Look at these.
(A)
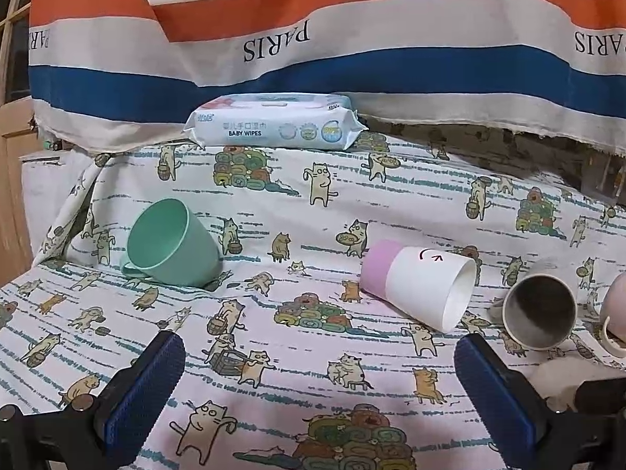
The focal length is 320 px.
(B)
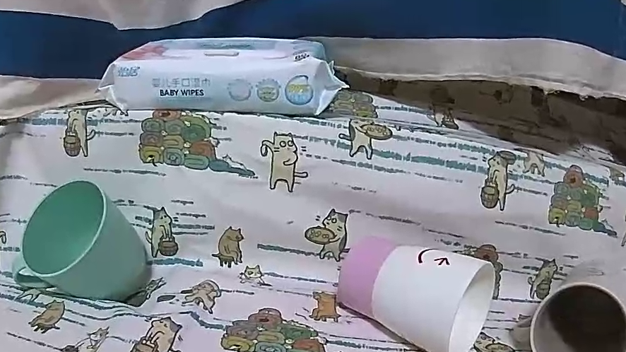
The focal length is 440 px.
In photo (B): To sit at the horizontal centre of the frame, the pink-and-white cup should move left.
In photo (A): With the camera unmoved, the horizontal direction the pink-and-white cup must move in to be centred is left.
